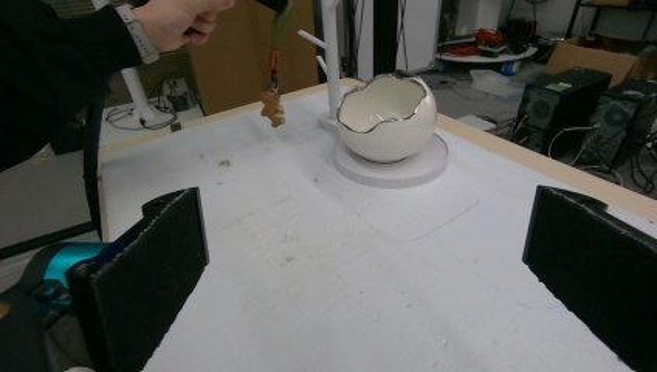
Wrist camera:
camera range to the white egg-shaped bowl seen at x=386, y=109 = 49.5 cm
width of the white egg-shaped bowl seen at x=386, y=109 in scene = 13.2 cm
